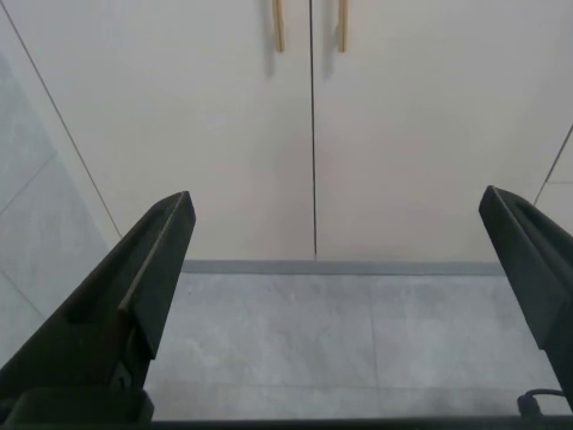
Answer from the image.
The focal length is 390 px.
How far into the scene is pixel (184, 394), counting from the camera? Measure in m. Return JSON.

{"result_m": 0.735}

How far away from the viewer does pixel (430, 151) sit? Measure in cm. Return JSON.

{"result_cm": 59.1}

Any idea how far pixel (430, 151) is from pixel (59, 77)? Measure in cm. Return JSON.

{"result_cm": 53.8}

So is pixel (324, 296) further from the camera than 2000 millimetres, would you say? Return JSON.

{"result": false}

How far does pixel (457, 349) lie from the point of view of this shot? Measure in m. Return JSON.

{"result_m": 0.756}

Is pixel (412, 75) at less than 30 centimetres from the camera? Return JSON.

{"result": false}

